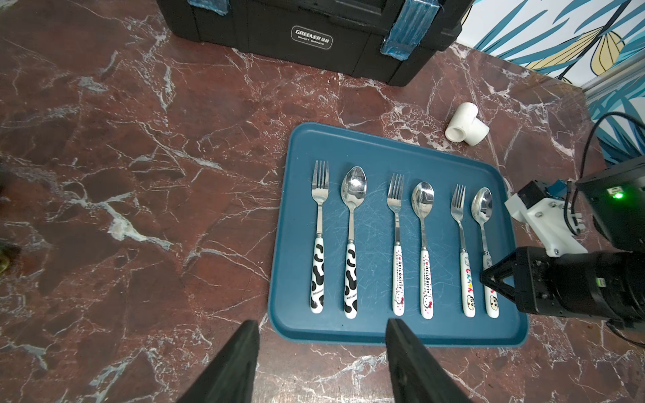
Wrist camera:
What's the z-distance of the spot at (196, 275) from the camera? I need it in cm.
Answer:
25.5
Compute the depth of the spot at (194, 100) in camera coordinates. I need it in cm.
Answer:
31.0
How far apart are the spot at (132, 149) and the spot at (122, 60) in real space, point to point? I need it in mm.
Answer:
125
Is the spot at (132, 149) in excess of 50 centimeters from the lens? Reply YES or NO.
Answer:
NO.
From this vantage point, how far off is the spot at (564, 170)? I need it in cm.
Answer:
47.1
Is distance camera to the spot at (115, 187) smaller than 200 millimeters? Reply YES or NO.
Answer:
NO.
